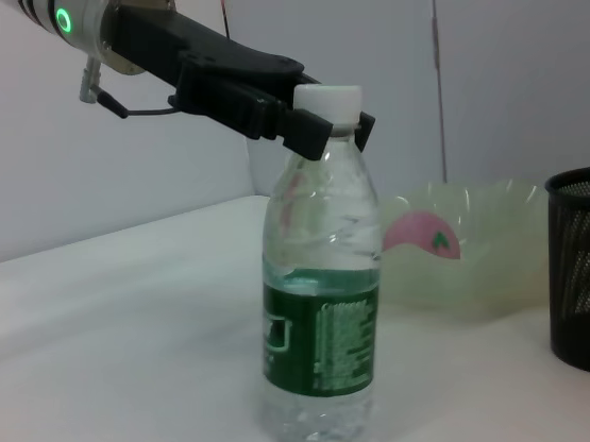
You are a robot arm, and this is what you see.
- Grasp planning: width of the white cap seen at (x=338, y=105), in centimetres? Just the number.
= 1.5
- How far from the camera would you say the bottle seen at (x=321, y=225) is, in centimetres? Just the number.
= 30.8
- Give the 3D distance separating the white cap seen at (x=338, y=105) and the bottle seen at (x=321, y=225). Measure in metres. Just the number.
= 0.057
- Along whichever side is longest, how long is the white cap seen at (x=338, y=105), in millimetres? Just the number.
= 32
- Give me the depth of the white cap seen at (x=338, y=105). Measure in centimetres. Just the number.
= 30.1
